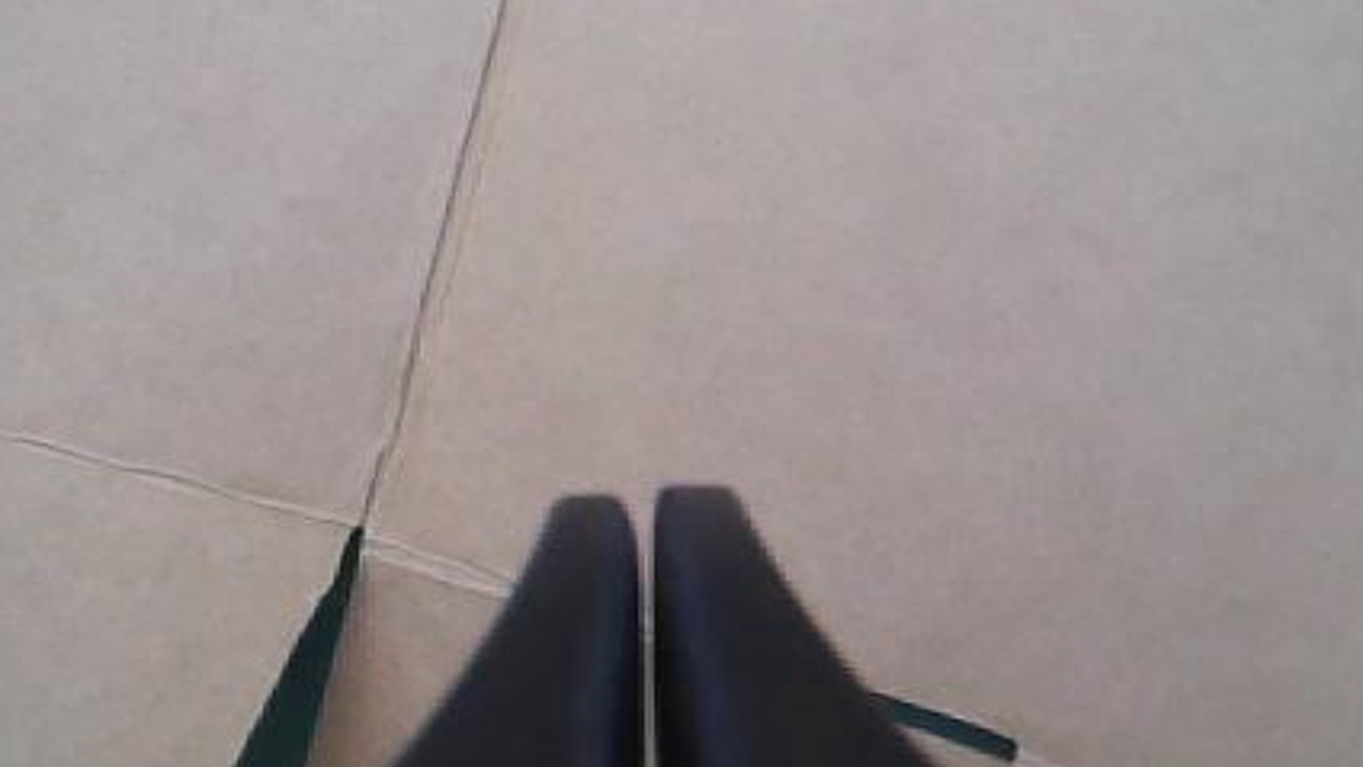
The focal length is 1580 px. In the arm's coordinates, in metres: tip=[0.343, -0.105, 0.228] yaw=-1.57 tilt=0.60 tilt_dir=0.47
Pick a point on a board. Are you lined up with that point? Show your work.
Board: at (992, 78)
Where the gripper would land if lowered straight down: (916, 519)
Gap right in the image ≈ 0.017 m
Gap up in the image ≈ 0.073 m
Image right, in the arm's axes = (cos(yaw), sin(yaw)) = (cos(-1.57), sin(-1.57)) = (0.001, -1.000)
Image up, in the arm's axes = (-sin(yaw), cos(yaw)) = (1.000, 0.001)
Move = gap right · image right + gap up · image up = 0.017 · (0.001, -1.000) + 0.073 · (1.000, 0.001) = (0.073, -0.017) m
Goal = tip + move = (0.343, -0.105) + (0.073, -0.017) = (0.416, -0.122) m
Distance to move = √(0.073² + (-0.017)²) = 0.075 m
Lined up (within 0.02 m)? 0.075 ≥ 0.02, so no
